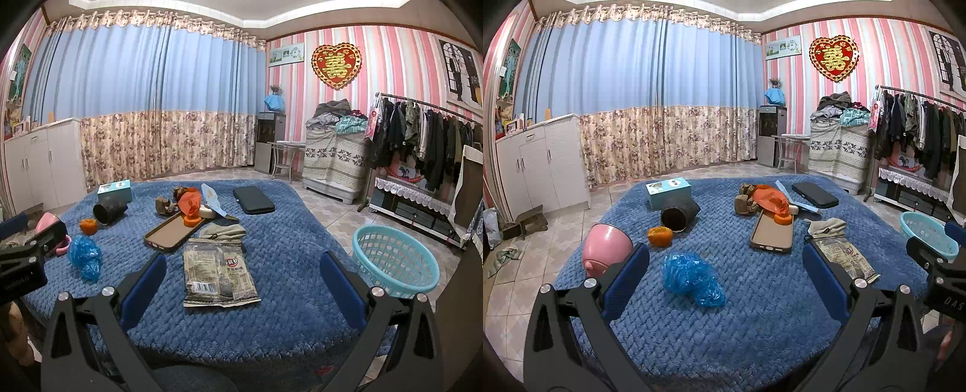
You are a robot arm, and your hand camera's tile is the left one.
* **farther object (the grey cloth at pixel <223, 231> | point <228, 108>):** point <228, 108>
* **depth reading for point <147, 138> (feet):** 7
* **Euclidean point <146, 117>–the grey cloth at pixel <223, 231> (feet):** 8
* **point <122, 80> behind the flat snack wrapper at pixel <219, 271> (depth) (feet):** 5
* **depth to point <97, 113> (feet):** 5
* **point <326, 75> to the flat snack wrapper at pixel <219, 271> straight line (feet):** 10
* **point <326, 75> observed depth (feet):** 7
